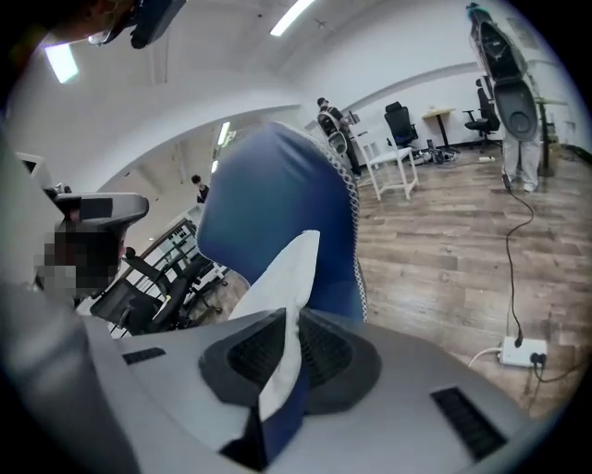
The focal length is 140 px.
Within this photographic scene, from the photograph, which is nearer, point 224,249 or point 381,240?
point 224,249

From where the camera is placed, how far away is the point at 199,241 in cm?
36.3

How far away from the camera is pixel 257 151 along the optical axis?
23.9 centimetres

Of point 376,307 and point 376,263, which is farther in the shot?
point 376,263

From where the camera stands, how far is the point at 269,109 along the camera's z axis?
7.033 feet

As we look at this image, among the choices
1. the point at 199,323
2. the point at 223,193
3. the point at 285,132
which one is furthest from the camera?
the point at 199,323

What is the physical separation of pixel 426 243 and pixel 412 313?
0.46 meters

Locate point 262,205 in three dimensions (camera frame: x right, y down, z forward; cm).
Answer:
(-6.9, -6.7, 27.2)

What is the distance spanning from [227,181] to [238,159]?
0.06 meters

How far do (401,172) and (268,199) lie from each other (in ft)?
4.33

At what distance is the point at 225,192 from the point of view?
0.30 meters

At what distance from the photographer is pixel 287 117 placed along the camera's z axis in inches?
121.52

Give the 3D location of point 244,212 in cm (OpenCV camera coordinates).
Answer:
(-11.5, -5.7, 29.7)

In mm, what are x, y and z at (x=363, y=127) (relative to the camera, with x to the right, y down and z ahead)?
(591, -971, 963)

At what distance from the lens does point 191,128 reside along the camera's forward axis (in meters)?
1.37

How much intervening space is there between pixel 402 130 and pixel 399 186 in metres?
1.69

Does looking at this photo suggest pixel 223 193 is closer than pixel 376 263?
Yes

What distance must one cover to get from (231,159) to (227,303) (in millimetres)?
1349

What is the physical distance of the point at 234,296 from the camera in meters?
1.24

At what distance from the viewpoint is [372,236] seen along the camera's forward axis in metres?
0.98

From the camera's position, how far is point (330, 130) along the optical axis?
6.596 feet

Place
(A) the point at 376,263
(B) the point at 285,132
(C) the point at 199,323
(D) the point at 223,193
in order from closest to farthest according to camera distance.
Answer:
1. (B) the point at 285,132
2. (D) the point at 223,193
3. (A) the point at 376,263
4. (C) the point at 199,323

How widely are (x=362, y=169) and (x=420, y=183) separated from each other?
1994mm
